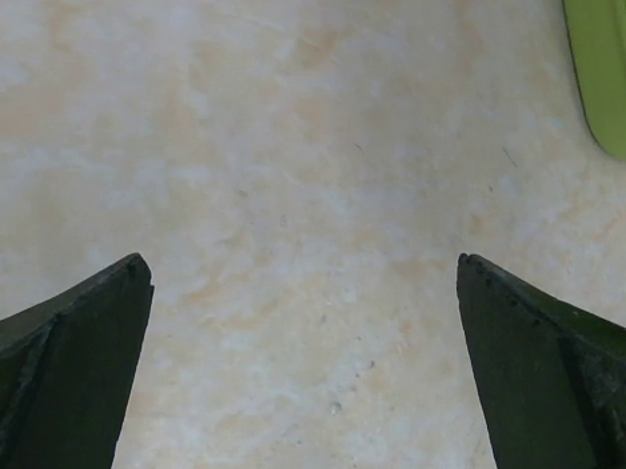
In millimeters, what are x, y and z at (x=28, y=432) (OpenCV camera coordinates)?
(-47, 33, 86)

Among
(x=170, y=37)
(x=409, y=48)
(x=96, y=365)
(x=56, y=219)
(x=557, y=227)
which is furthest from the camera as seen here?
(x=557, y=227)

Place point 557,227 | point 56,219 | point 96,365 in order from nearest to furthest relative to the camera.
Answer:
point 96,365, point 56,219, point 557,227

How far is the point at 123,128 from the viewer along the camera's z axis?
370 millimetres

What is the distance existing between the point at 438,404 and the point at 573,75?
1.152 ft

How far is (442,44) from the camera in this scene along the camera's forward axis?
471 millimetres

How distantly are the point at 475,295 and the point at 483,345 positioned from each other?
0.041 feet

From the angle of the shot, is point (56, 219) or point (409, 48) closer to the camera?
point (56, 219)

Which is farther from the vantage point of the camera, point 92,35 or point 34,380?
point 92,35

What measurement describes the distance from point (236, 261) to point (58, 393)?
0.959 feet

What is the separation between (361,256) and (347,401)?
112 mm

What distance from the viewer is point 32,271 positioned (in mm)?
341

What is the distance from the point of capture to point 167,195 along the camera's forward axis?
376 mm

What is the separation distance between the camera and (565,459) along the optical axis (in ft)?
0.293

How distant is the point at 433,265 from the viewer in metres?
0.442

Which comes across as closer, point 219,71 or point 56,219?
point 56,219

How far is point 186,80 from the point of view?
0.389 m

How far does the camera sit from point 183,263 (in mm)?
374

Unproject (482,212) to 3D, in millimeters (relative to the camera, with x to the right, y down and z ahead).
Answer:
(150, -20, 465)

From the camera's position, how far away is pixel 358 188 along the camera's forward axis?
42.7 cm

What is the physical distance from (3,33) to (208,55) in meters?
0.144

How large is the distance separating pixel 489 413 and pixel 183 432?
0.937 ft

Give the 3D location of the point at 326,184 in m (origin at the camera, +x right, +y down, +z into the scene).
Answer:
(0.011, -0.040, 0.418)
